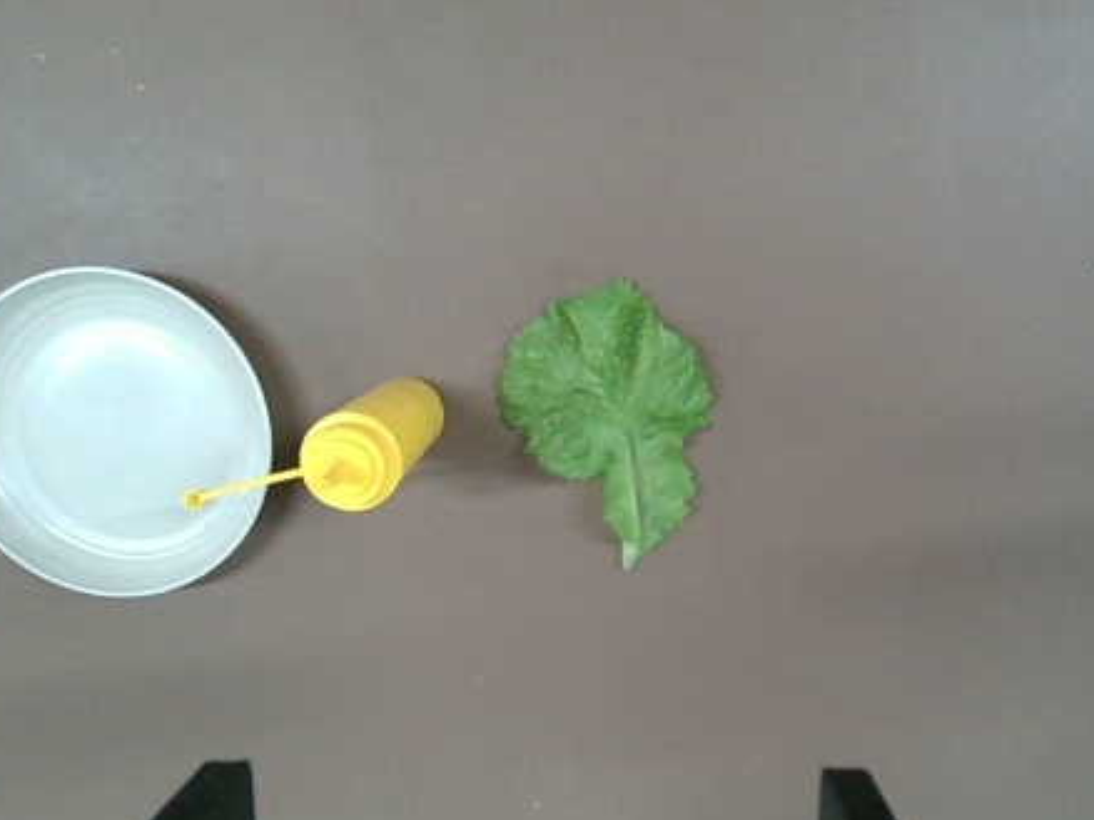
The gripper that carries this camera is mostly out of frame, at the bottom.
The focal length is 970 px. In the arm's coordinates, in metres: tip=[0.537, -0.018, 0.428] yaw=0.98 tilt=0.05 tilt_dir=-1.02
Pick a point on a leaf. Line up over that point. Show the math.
Leaf: pixel (606, 392)
Going straight down, the gripper lands at: (597, 433)
Error right in the image ≈ 0.005 m
Error up in the image ≈ 0.024 m
Image right, in the arm's axes = (cos(yaw), sin(yaw)) = (cos(0.98), sin(0.98)) = (0.557, 0.830)
Image up, in the arm's axes = (-sin(yaw), cos(yaw)) = (-0.830, 0.557)
Move = error right × image right + error up × image up = 0.005 × (0.557, 0.830) + 0.024 × (-0.830, 0.557) = (-0.017, 0.018) m
Target = tip + move = (0.537, -0.018) + (-0.017, 0.018) = (0.520, 0.000) m
Distance to move = √((-0.017)² + 0.018²) = 0.025 m
Lined up already (within 0.02 m)? 0.025 ≥ 0.02, so no
